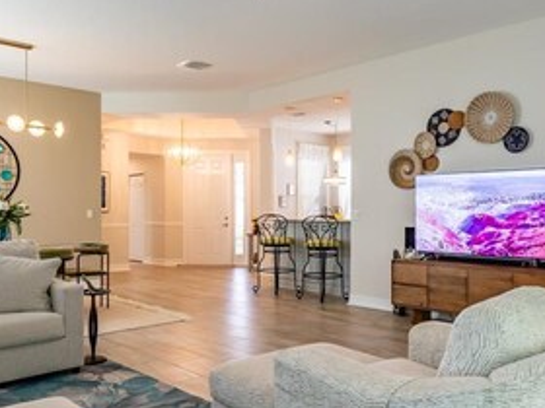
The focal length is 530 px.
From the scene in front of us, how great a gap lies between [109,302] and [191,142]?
17.3 ft

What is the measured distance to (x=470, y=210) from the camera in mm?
4885

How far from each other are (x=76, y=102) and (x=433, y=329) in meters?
6.56

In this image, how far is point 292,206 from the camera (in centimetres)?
1063

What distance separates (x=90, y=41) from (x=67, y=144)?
248 centimetres

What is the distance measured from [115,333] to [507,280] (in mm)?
3518

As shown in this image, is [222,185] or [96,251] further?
[222,185]

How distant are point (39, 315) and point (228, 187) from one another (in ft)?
24.3

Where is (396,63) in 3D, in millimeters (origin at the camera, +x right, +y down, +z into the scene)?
(1386, -1562, 5910)

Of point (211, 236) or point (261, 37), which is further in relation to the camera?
point (211, 236)

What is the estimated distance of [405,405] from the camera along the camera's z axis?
1591 mm

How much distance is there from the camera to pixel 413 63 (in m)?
5.73

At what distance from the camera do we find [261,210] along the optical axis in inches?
417

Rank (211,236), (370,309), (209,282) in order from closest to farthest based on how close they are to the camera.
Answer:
1. (370,309)
2. (209,282)
3. (211,236)

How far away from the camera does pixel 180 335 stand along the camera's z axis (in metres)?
4.90

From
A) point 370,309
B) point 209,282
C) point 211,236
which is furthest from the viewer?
point 211,236

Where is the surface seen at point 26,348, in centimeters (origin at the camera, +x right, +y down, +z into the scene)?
(-166, 99, 368)

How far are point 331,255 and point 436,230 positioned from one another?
2.24 metres

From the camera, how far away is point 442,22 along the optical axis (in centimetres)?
484

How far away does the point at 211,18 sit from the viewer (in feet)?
15.8

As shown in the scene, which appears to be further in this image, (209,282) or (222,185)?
(222,185)

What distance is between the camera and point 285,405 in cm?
200

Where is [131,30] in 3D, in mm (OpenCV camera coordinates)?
(-1321, -1641, 5152)
